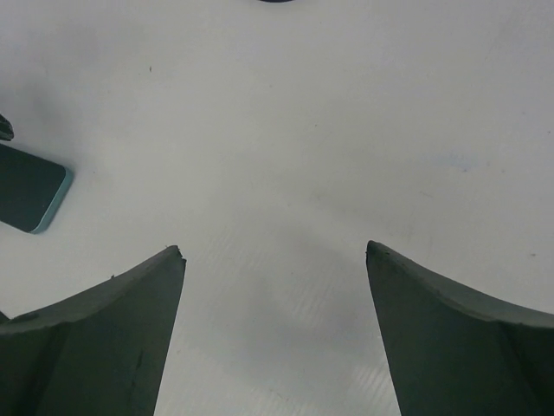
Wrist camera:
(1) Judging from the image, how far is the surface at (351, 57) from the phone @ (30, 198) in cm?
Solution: 33.3
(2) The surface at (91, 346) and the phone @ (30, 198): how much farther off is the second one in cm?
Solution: 24.5
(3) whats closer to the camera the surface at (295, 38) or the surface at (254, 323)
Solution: surface at (254, 323)
